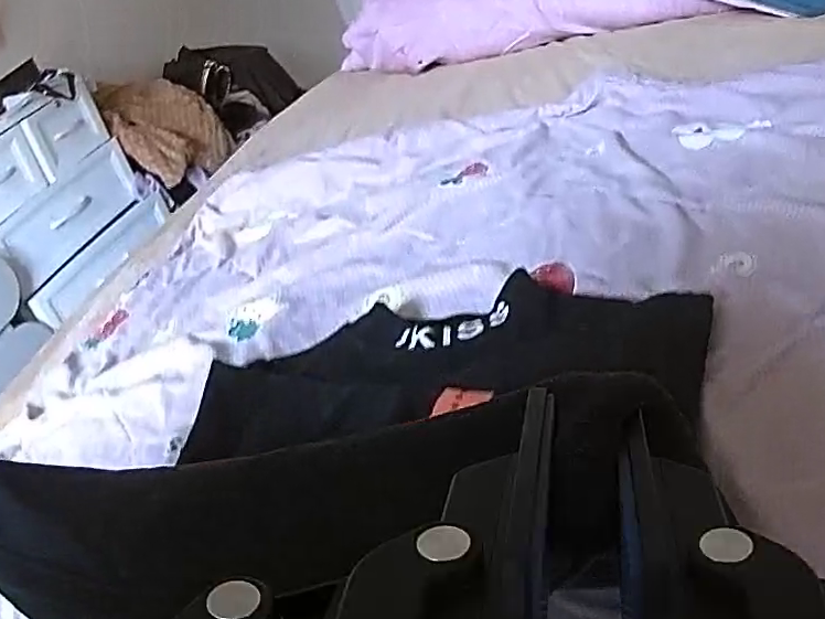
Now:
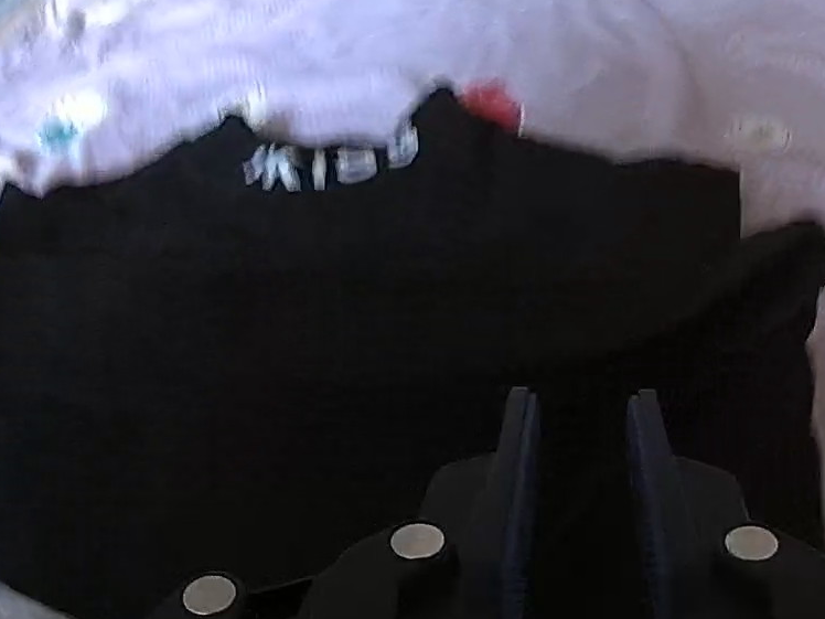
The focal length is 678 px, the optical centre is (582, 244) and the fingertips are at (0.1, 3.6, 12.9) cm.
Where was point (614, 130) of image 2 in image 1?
[636, 281]
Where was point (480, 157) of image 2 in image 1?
[548, 311]
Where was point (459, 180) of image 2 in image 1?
[535, 328]
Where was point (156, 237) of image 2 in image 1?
[341, 389]
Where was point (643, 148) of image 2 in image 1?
[654, 290]
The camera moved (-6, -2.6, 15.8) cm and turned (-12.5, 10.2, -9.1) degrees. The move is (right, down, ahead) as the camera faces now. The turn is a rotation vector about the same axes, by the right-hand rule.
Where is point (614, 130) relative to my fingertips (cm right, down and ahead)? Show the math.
In image 1: (636, 281)
Lens distortion: small
With the camera's turn undone = (636, 281) rotated by (12.5, -10.2, 9.1) degrees = (520, 131)
Parallax in x = 520 − 614 = -94 px
Pixels from centre = 520 − 582 = -62 px
Depth = (focal length × move right − pixels from centre × move ahead) / parallax = (678 × (-6) − (-62) × 15.8) / (-94) = (-4068 − (-979.6)) / (-94) = -3088.4 / (-94) = 32.9 cm
Right of the camera = (x − centre x) × depth / focal length = (614 − 582) × 32.9 / 678 = 1.6 cm
Down from the camera = (y − centre y) × depth / focal length = (130 − 244) × 32.9 / 678 = -5.5 cm
Offset = (right, down, depth) − fingertips = (1.6, -5.5, 32.9) − (0.1, 3.6, 12.9) = (1.5, -9.1, 20.0) cm
Between the fingers? no
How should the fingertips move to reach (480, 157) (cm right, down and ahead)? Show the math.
In image 1: (548, 311)
Lens distortion: small
With the camera's turn undone = (548, 311) rotated by (12.5, -10.2, 9.1) degrees = (426, 146)
Parallax in x = 426 − 480 = -54 px
Pixels from centre = 426 − 582 = -156 px
Depth = (focal length × move right − pixels from centre × move ahead) / parallax = (678 × (-6) − (-156) × 15.8) / (-54) = (-4068 − (-2464.8)) / (-54) = -1603.2 / (-54) = 29.7 cm
Right of the camera = (x − centre x) × depth / focal length = (480 − 582) × 29.7 / 678 = -4.5 cm
Down from the camera = (y − centre y) × depth / focal length = (157 − 244) × 29.7 / 678 = -3.8 cm
Offset = (right, down, depth) − fingertips = (-4.5, -3.8, 29.7) − (0.1, 3.6, 12.9) = (-4.6, -7.4, 16.8) cm
Between the fingers? no
